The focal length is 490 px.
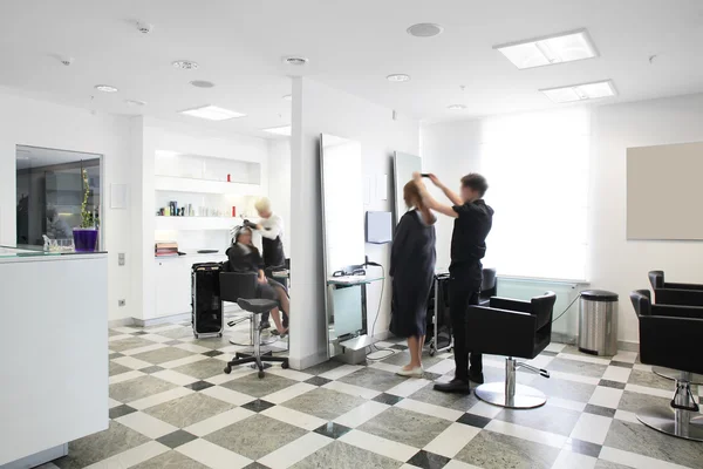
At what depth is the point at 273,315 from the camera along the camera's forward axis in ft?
17.7

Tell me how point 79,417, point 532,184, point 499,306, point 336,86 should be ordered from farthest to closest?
1. point 532,184
2. point 336,86
3. point 499,306
4. point 79,417

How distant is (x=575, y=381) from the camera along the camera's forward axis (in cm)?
425

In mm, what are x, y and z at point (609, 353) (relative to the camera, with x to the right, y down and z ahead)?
(2710, 1247, 5113)

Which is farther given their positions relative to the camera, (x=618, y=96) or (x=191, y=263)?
(x=191, y=263)

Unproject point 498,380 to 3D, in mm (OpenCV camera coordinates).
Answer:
(1278, 1268, 4238)

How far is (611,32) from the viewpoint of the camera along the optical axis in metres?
3.45

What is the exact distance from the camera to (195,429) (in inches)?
127

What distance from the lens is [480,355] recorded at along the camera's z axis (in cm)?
418

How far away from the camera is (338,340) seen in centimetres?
475

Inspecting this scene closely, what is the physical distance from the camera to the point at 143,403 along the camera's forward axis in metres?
3.68

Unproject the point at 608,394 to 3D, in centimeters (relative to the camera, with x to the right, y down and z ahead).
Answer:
(207, 129, 393)

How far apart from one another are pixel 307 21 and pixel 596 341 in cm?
428

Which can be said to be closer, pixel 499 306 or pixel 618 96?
pixel 499 306

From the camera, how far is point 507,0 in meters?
2.97

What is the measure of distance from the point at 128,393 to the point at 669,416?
404 centimetres

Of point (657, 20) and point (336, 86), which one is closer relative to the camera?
point (657, 20)

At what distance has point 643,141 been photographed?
5.29m

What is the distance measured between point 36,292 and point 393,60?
120 inches

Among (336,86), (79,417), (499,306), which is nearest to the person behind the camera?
(79,417)

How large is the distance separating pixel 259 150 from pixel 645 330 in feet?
20.5

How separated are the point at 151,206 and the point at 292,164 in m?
2.80

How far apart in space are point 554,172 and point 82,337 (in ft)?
16.9
